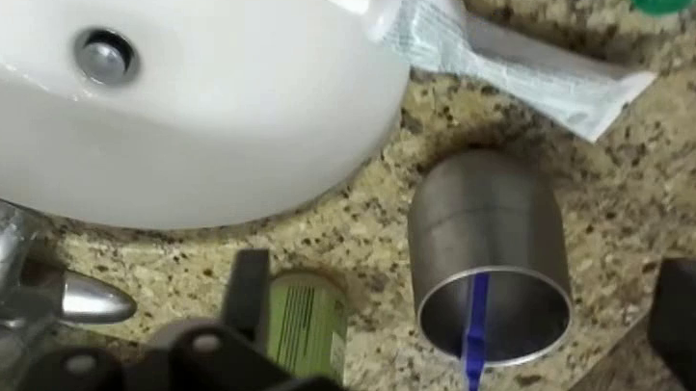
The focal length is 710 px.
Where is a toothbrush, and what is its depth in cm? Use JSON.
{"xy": [476, 339], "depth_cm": 39.9}
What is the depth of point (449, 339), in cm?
41.2
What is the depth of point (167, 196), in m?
0.504
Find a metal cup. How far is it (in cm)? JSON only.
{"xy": [485, 225], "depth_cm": 38.3}
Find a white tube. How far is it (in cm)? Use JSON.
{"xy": [579, 89], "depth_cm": 38.5}
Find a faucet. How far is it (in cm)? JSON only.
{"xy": [5, 233], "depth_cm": 43.3}
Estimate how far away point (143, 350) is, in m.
0.608
